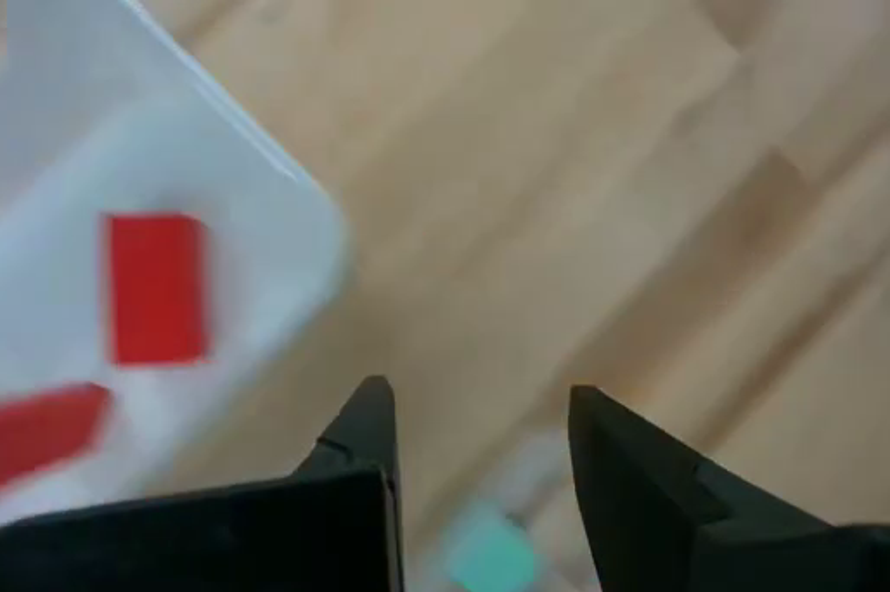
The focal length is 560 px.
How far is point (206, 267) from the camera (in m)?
0.247
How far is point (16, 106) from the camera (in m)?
0.238
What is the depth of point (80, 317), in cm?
24.1
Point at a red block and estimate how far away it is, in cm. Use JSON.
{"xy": [156, 241], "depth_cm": 21.7}
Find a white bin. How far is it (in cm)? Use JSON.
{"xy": [94, 130], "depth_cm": 24.1}
